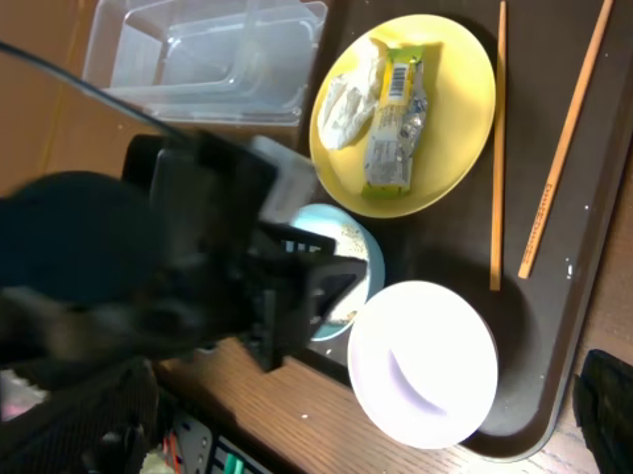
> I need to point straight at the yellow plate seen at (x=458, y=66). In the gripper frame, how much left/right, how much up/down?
right: 8.2 centimetres; up: 5.1 centimetres
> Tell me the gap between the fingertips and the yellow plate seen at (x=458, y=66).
32.9 centimetres
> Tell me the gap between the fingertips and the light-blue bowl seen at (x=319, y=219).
31.2 centimetres
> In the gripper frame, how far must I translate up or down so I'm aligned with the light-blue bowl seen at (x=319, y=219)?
down: 8.2 centimetres
